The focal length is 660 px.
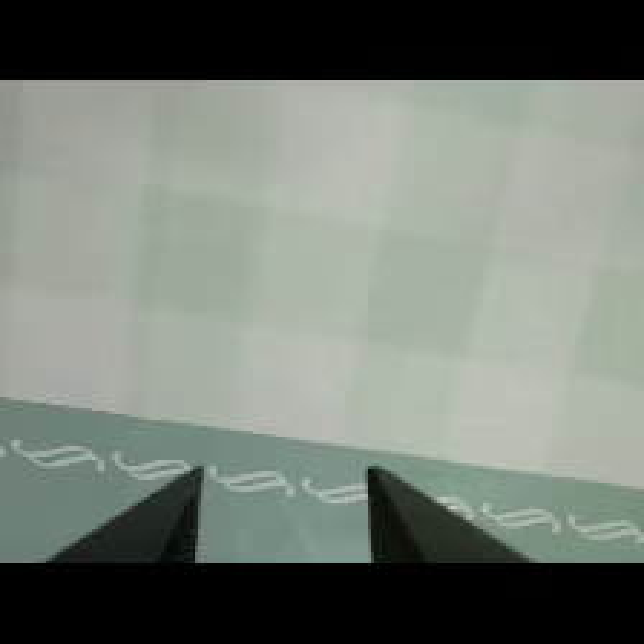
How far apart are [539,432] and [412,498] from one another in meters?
0.12

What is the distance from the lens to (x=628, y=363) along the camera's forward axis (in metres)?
0.27

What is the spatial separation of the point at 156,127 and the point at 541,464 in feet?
0.66

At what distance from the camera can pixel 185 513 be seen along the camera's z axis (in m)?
0.17

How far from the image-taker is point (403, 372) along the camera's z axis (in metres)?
0.26

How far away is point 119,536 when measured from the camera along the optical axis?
14.2 cm

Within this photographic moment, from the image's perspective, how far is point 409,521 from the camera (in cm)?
15.4

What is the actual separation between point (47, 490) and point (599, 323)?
0.23 meters

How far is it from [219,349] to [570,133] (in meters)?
0.15

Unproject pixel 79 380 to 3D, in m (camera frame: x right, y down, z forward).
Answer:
(-0.076, 0.009, 0.248)

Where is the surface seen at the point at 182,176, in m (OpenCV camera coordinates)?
(-0.034, -0.064, 0.232)

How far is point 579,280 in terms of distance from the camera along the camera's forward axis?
254mm

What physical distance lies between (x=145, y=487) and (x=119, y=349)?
57 mm

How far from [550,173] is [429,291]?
60 mm

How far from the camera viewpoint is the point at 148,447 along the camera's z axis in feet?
0.84

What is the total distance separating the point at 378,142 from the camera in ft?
0.77

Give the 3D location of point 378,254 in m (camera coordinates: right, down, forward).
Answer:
(0.037, -0.038, 0.245)

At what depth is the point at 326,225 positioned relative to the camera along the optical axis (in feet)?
0.79
